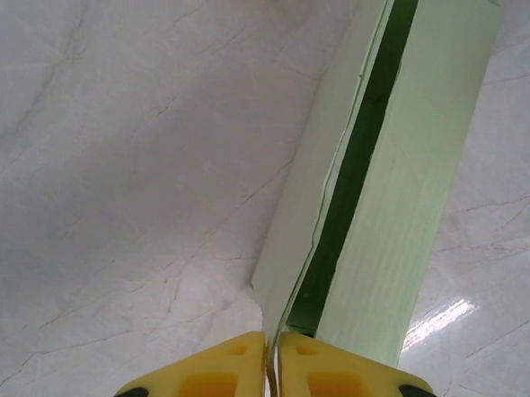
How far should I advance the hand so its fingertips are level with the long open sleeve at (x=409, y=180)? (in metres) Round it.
0.05 metres
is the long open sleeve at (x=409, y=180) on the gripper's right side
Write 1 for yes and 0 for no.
1
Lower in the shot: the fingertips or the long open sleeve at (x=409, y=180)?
the fingertips
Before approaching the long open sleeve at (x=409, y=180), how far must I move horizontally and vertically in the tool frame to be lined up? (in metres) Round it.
0.05 metres to the right and 0.03 metres up
